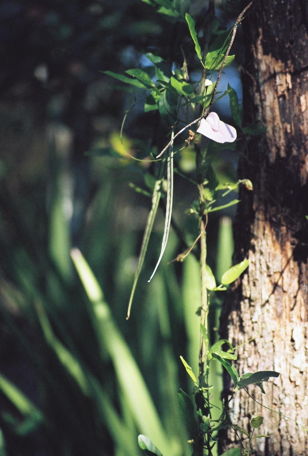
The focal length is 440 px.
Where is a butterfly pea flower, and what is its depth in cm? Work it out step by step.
Position in the image: (216, 129)
Endpoints: (200, 121), (236, 138)
Apparent span = sqrt((236 - 200)**2 + (138 - 121)**2) = 40 px
True span ~ 3.2 cm
Distance from the camera = focal length * true span / apparent span = 440 * 3.2 / 40 = 35.2 cm
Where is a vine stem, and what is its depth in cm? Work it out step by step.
Position in the image: (203, 299)
Endpoints: (199, 384), (203, 220)
Apparent span = sqrt((203 - 199)**2 + (384 - 220)**2) = 164 px
True span ~ 14.4 cm
Distance from the camera = focal length * true span / apparent span = 440 * 14.4 / 164 = 38.6 cm
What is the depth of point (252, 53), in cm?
40.6
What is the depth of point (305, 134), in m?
0.382
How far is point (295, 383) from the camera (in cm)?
37.8
